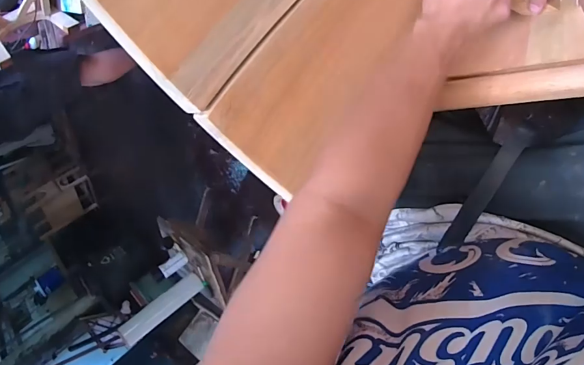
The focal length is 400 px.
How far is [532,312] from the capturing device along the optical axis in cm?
25.2

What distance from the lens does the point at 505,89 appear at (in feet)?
1.266

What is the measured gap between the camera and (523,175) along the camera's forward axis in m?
0.383

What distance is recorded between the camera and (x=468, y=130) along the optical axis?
48.8cm

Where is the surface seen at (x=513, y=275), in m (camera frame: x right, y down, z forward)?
(0.180, 0.083, 0.291)

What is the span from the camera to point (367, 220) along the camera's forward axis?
29.4 centimetres

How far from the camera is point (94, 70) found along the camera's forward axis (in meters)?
1.723

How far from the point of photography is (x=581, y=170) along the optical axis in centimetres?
34.0

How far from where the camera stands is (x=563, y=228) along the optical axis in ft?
1.168

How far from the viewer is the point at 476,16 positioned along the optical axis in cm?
35.7
